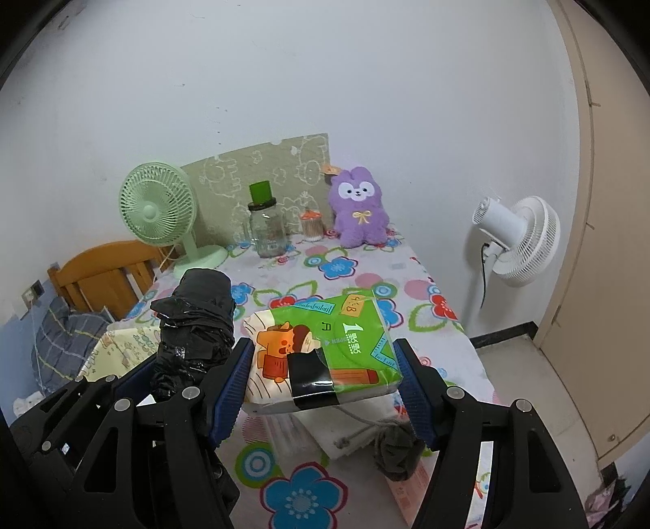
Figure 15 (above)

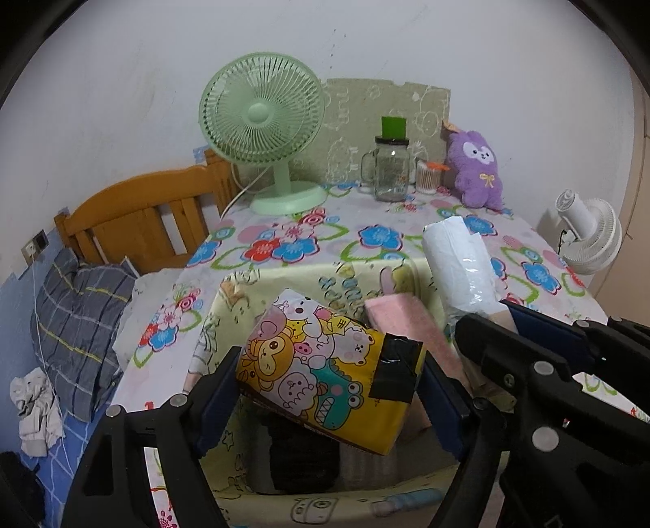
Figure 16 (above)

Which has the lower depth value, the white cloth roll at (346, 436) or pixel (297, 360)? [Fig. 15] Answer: pixel (297, 360)
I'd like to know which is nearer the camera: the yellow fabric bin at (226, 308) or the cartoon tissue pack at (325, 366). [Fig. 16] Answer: the cartoon tissue pack
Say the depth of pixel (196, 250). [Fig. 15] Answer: 64.9 cm
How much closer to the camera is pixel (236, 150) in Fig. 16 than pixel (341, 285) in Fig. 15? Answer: 10.8 cm
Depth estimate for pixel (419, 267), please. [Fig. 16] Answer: 17.8 cm
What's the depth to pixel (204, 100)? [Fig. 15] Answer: 52.0 cm
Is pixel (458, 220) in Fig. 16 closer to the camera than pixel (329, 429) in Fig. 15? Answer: yes
